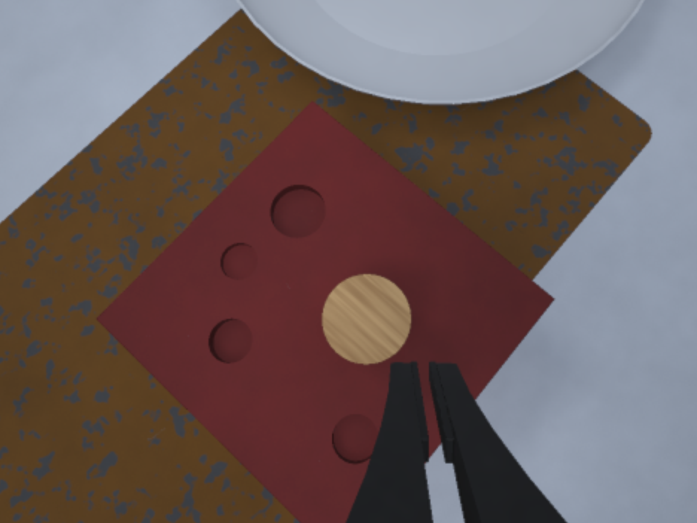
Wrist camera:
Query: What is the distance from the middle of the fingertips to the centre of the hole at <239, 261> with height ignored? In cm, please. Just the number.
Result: 8.3
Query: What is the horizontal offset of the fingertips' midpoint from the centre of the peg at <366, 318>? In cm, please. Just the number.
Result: 2.2
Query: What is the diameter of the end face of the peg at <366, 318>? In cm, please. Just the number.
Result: 3.0
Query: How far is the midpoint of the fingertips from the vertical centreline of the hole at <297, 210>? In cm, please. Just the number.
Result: 8.0
